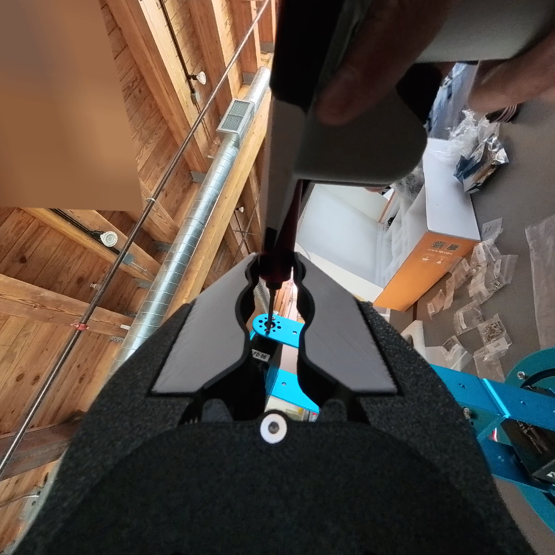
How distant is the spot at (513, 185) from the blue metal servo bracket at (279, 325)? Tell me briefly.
Close to 0.439 m.
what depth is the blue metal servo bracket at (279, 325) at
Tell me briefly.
0.168 m from the camera.
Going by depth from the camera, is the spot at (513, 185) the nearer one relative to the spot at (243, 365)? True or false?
False
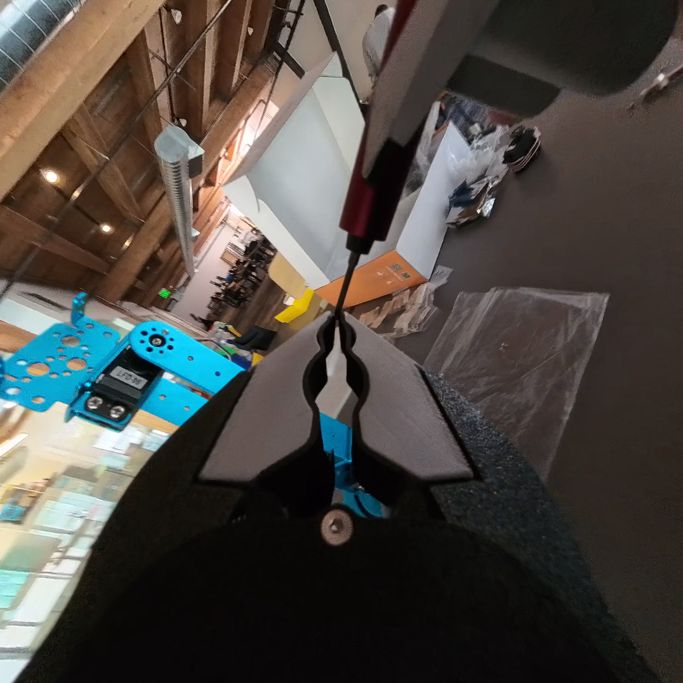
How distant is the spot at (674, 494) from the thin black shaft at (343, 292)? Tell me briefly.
Close to 0.239 m.
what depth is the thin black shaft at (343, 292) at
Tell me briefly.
0.135 m from the camera.
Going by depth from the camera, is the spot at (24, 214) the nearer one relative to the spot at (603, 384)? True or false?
False
